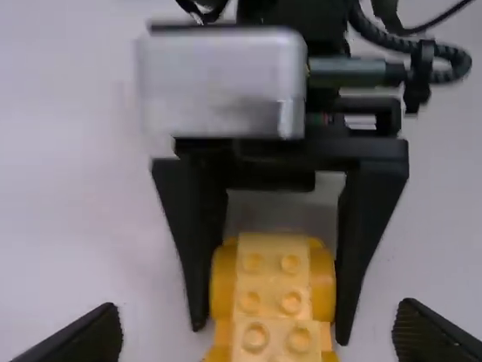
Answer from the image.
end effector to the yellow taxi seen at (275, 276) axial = 4 centimeters
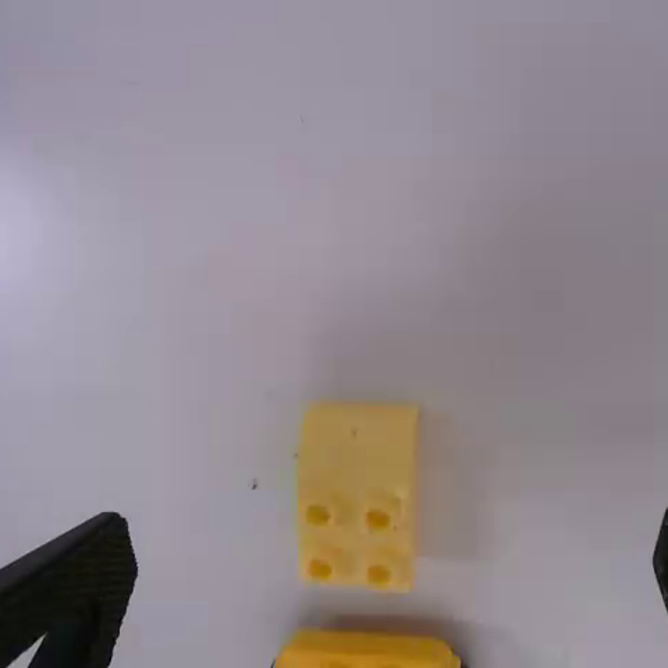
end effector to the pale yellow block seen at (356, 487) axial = 4 centimeters
